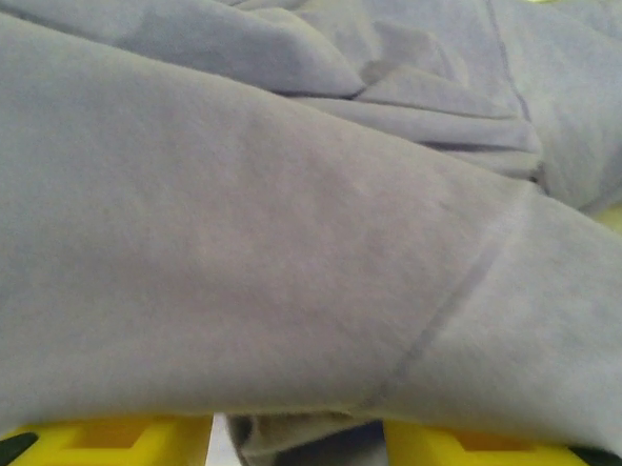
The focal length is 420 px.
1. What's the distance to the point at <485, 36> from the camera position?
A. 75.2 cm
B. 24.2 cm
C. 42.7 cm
B
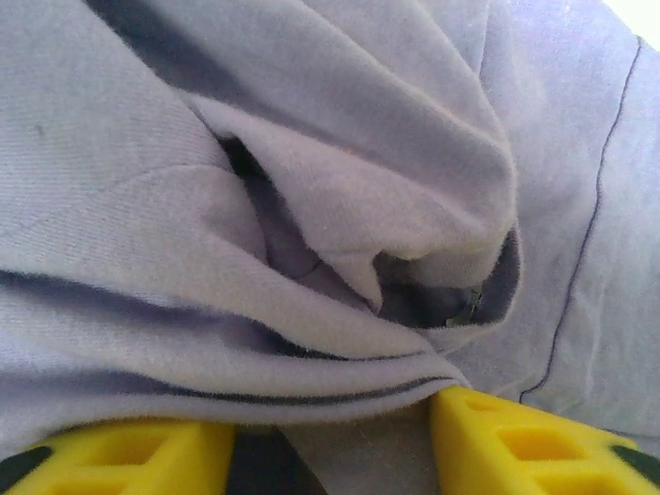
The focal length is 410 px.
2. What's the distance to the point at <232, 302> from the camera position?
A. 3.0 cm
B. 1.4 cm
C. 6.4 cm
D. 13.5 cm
C
